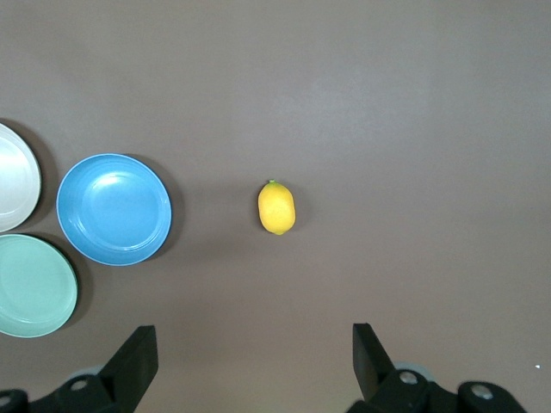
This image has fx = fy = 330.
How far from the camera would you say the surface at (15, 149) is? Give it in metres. Maybe 0.563 m.
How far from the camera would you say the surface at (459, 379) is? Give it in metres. Maybe 0.650 m.
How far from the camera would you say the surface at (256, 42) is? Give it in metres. Maybe 0.545 m.
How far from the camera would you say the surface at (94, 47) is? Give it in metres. Maybe 0.549 m.
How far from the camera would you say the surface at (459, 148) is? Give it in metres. Maybe 0.573 m.
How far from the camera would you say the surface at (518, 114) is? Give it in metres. Maybe 0.562 m.
